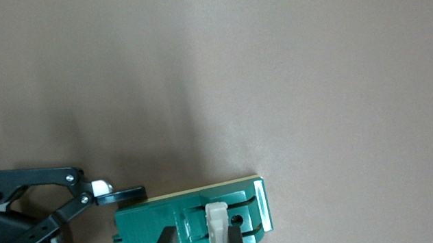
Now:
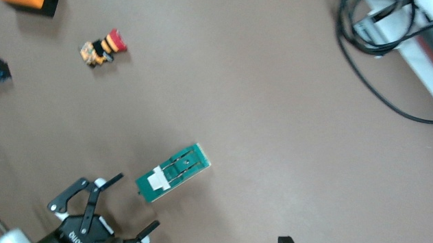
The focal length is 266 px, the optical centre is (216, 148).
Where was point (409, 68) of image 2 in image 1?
out of view
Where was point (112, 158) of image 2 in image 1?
[86, 142]
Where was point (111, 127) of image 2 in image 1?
[103, 80]
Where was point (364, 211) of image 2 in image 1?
out of view
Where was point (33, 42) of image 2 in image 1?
out of view
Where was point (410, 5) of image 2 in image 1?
out of view
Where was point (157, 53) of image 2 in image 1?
out of view
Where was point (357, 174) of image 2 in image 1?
out of view
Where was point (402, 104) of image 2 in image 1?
out of view
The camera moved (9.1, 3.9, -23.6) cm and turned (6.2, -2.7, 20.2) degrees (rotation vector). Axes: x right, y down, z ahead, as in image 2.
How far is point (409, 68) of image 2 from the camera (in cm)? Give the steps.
Same point in image 1: out of view, so can't triangulate
Depth ~ 47.5 cm
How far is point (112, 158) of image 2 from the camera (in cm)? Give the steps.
Same point in image 1: (86, 142)
Lens distortion: small
Corrected for the turn = (86, 142) rotated by (-6.2, 2.7, -20.2) degrees = (110, 213)
Disparity in y = 213 - 158 = 55 px
Pixels from centre = 213 - 148 = 65 px
Depth = (focal length * move down - pixels from centre * move ahead) / disparity = (266 * 3.9 - 65 * (-23.6)) / 55 = (1037.4 - (-1534)) / 55 = 2571.4 / 55 = 46.8 cm
